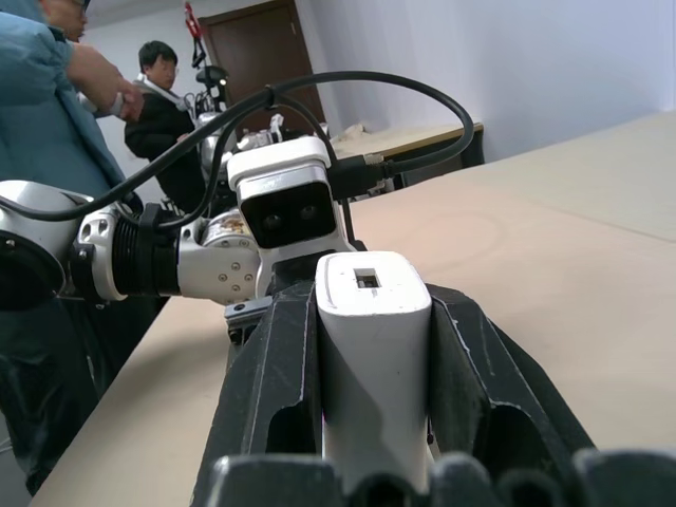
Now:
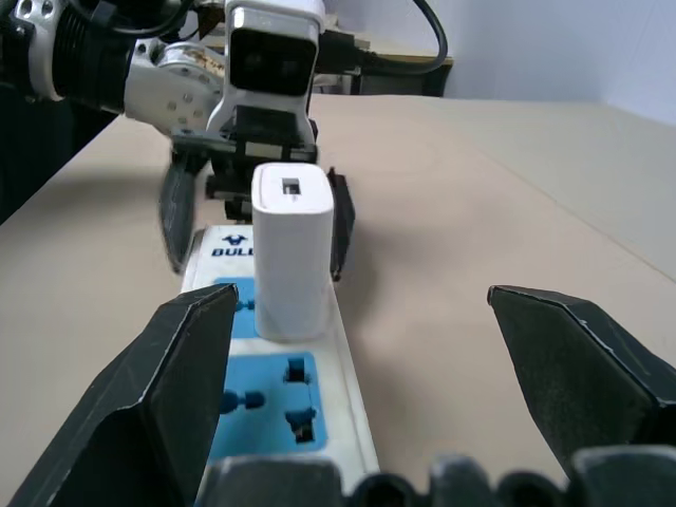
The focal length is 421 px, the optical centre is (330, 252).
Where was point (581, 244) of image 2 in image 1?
out of view
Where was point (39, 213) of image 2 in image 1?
[115, 409]
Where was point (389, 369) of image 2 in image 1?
out of view
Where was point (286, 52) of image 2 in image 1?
[304, 197]
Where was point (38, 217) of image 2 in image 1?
[114, 413]
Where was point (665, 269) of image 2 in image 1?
out of view
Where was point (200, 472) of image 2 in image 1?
on the gripper
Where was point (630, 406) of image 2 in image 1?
on the gripper
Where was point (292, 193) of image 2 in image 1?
moved
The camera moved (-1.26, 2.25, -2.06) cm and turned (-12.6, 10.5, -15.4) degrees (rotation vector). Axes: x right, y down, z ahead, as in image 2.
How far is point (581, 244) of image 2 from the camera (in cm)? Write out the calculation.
Same point in image 1: out of view, so can't triangulate
Depth by eye ≈ 29.5 cm
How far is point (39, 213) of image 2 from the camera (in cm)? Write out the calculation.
Same point in image 1: (115, 409)
Lens distortion: small
With the camera's turn undone = (115, 409) rotated by (12.6, -10.5, 15.4) degrees = (-6, 247)
Parallax in x = -6 − 39 = -45 px
Pixels from centre = -6 − 330 = -336 px
Depth = (focal length × move right − pixels from centre × move ahead) / parallax = (421 × (-1.26) − (-336) × (-2.06)) / (-45) = (-530.46 − 692.16) / (-45) = -1222.62 / (-45) = 27.2 cm
